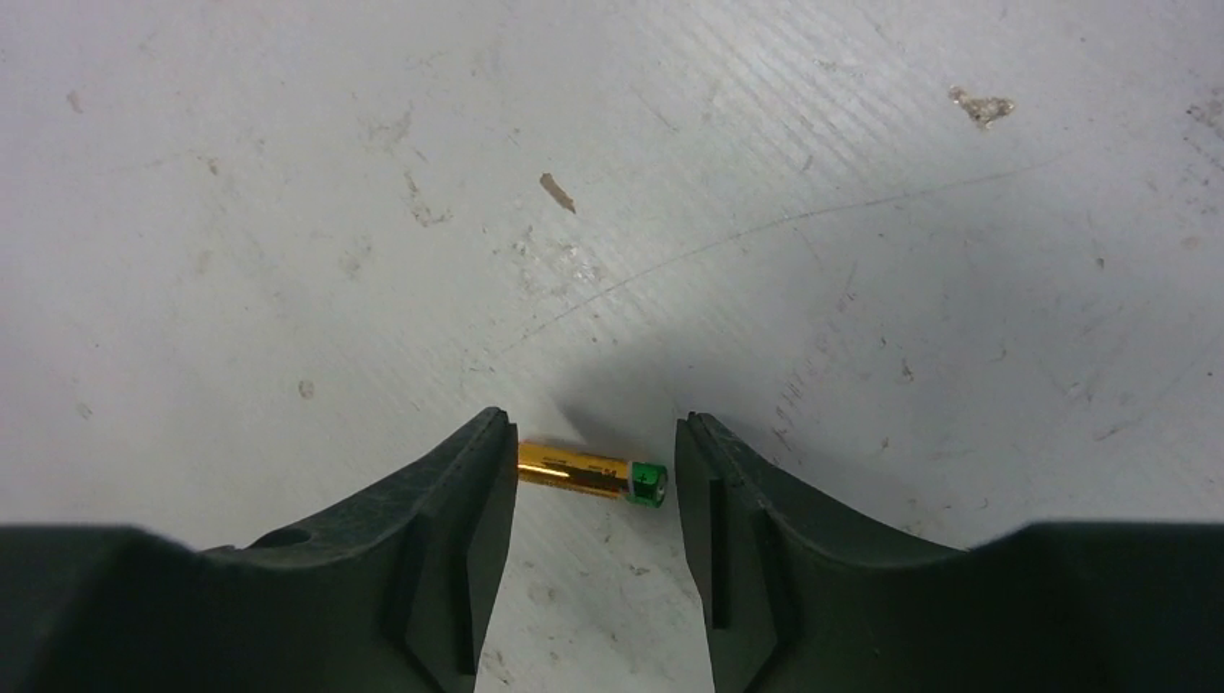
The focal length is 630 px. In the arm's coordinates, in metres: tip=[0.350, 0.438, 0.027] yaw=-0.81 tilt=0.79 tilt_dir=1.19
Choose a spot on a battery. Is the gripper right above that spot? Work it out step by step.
Battery: pixel (609, 477)
Where the gripper would land: (614, 408)
Offset right in the picture: about 0.001 m
Offset up in the picture: about -0.016 m
Picture right, in the arm's axes = (cos(yaw), sin(yaw)) = (cos(-0.81), sin(-0.81)) = (0.689, -0.724)
Picture up, in the arm's axes = (-sin(yaw), cos(yaw)) = (0.724, 0.689)
Move = offset right * picture right + offset up * picture up = 0.001 * (0.689, -0.724) + (-0.016) * (0.724, 0.689) = (-0.011, -0.012) m
New position = tip + move = (0.350, 0.438) + (-0.011, -0.012) = (0.339, 0.426) m
Distance to move = sqrt((-0.011)^2 + (-0.012)^2) = 0.016 m
Lined up (within 0.02 m)? 0.016 < 0.02, so yes
